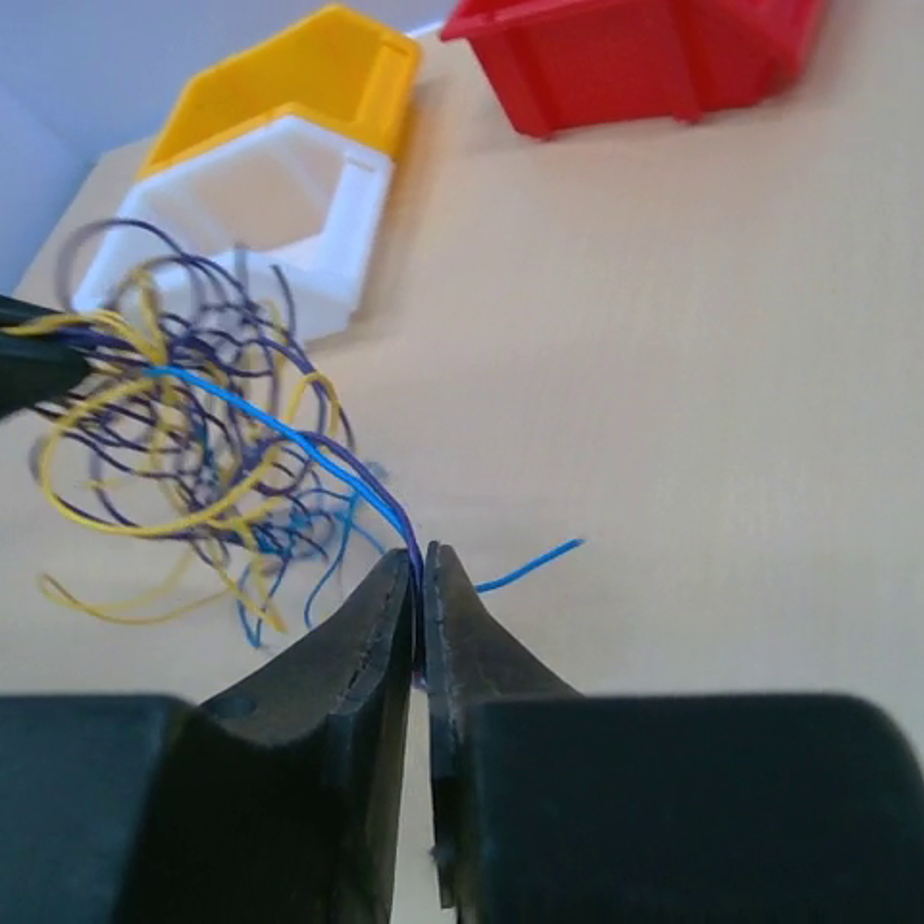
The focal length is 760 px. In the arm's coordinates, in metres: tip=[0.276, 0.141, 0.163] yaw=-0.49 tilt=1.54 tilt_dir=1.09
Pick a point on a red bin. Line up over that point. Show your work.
Red bin: pixel (568, 62)
Going straight down, the gripper lands at: (642, 758)
Offset right in the image ≈ 0.039 m (measured parallel to the ground, though from here the point appears left of the landing spot)
Offset up in the image ≈ 0.333 m
Image right, in the arm's axes = (cos(yaw), sin(yaw)) = (cos(-0.49), sin(-0.49)) = (0.882, -0.471)
Image up, in the arm's axes = (-sin(yaw), cos(yaw)) = (0.471, 0.882)
Move = offset right × image right + offset up × image up = 0.039 × (0.882, -0.471) + 0.333 × (0.471, 0.882) = (0.191, 0.275) m
Target = tip + move = (0.276, 0.141) + (0.191, 0.275) = (0.467, 0.416) m
Distance to move = √(0.191² + 0.275²) = 0.335 m
Already lined up (within 0.02 m)? 0.335 ≥ 0.02, so no
